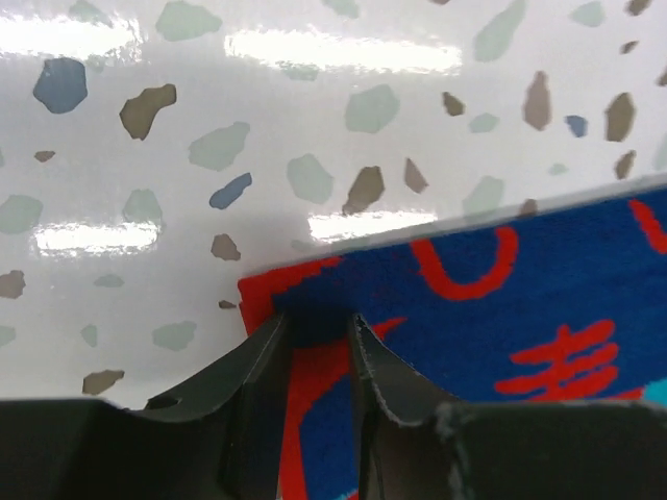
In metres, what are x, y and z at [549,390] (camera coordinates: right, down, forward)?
(0.098, 0.064, 0.188)

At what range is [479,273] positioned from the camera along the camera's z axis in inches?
6.21

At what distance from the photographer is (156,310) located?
0.141 m

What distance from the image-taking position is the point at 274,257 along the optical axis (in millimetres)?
145

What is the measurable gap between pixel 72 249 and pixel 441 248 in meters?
0.125

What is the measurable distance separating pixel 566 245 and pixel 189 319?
0.492ft

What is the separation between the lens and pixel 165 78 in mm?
117

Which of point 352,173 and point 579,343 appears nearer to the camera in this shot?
point 352,173

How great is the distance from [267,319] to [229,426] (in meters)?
0.069

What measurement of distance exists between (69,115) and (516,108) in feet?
0.484

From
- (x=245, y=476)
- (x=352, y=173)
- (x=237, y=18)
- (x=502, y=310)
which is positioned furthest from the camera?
(x=502, y=310)

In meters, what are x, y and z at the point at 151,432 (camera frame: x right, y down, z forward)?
(-0.019, 0.018, 0.041)

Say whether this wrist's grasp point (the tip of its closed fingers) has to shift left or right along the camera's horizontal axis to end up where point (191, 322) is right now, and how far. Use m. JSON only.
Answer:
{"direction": "left", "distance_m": 0.045}

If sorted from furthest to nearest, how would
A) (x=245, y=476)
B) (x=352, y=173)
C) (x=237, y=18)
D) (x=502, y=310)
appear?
(x=502, y=310) > (x=352, y=173) > (x=237, y=18) > (x=245, y=476)

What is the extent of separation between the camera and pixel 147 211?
129 mm

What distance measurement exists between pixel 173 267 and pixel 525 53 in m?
0.144

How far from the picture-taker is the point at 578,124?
159 millimetres

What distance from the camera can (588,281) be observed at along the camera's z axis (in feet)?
0.564

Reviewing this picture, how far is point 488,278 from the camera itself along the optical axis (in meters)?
0.159

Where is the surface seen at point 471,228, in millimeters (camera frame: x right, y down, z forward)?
(53, -10, 162)

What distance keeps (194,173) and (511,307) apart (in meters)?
0.131

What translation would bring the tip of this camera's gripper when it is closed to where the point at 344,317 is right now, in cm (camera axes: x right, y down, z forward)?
(1.0, -0.1, 0.2)

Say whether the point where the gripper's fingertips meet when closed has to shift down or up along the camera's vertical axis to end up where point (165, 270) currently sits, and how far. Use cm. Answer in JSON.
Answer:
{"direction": "up", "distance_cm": 1.9}

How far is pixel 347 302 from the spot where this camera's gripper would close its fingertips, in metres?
0.013

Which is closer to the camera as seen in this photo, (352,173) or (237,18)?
(237,18)

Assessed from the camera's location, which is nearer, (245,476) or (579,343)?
(245,476)

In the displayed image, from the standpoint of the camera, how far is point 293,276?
0.145 m
